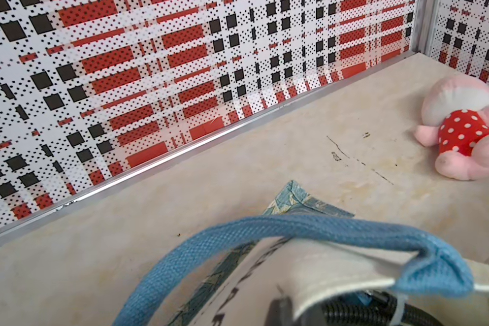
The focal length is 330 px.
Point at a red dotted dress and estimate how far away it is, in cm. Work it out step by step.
Pixel: (462, 130)
Endpoints: (441, 153), (479, 116)
Apparent size = √((479 - 441)² + (153 - 116)²) = 53 px
Real size ≈ 7.5 cm
Depth = focal length × real size / apparent size = 330 × 7.5 / 53 = 46.7 cm
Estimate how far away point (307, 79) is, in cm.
73.1
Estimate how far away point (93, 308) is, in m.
0.393
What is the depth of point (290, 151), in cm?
57.7
